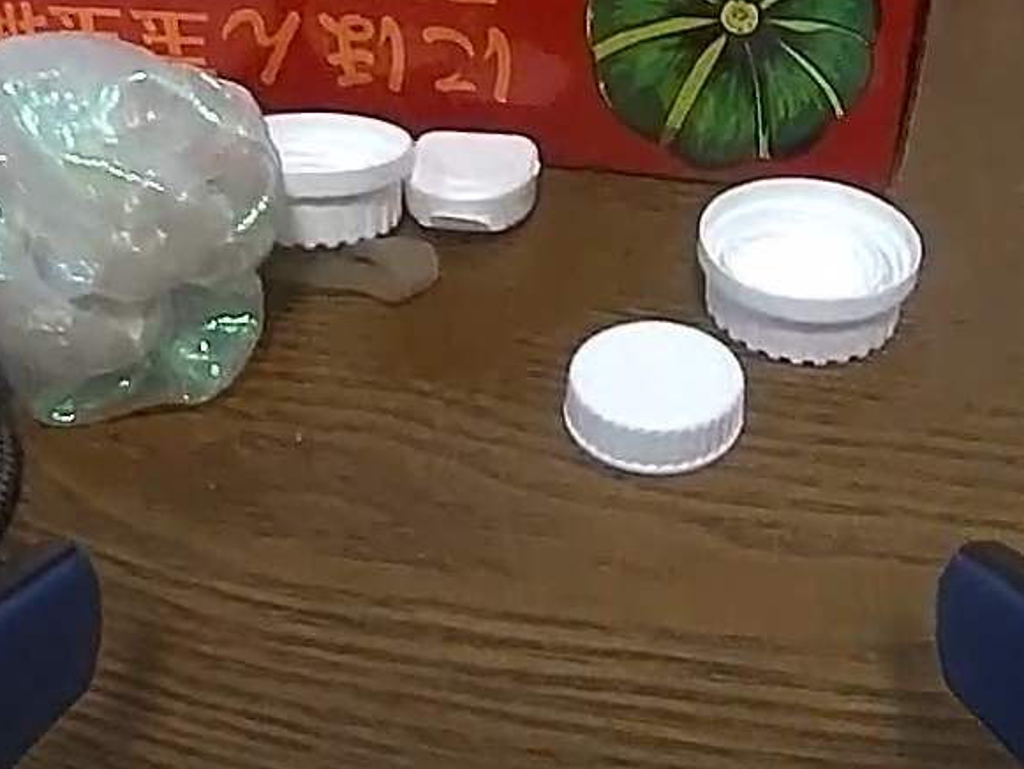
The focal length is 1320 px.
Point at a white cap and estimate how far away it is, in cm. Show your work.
Pixel: (649, 387)
Edge pixels: (566, 398), (744, 398)
Size in the image = 744 - 566 = 178 px
Physical size ≈ 2.9 cm
Depth = focal length × physical size / size in the image = 1320 × 2.9 / 178 = 21.5 cm
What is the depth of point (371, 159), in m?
0.258
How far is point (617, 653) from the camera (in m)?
0.181
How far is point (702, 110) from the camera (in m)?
0.275
